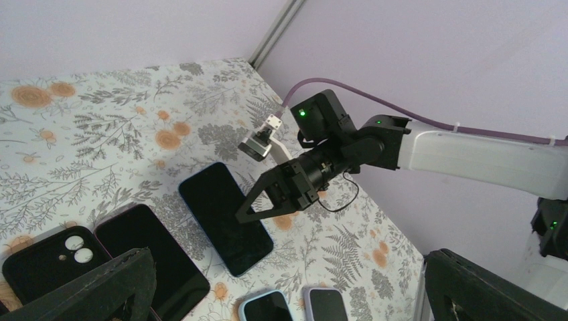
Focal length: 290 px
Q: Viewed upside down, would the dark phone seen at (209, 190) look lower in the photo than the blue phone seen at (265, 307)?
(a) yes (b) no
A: (a) yes
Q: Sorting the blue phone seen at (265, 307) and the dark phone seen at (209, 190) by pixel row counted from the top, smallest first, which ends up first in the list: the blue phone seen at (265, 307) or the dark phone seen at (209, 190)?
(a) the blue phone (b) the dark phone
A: (b) the dark phone
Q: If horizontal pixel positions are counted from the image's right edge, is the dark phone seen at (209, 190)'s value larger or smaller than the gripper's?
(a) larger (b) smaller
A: (a) larger
